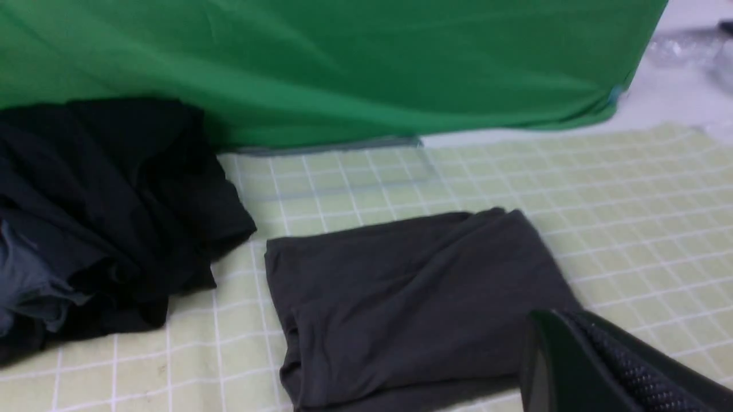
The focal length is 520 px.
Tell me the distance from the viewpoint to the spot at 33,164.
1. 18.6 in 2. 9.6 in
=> 1. 18.6 in
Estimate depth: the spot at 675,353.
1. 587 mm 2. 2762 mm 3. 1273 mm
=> 1. 587 mm
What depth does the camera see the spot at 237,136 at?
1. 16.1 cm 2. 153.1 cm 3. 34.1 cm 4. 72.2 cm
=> 4. 72.2 cm
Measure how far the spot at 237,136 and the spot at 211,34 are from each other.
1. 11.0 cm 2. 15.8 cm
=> 2. 15.8 cm
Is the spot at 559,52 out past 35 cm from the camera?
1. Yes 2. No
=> 1. Yes
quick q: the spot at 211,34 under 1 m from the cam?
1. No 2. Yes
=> 2. Yes
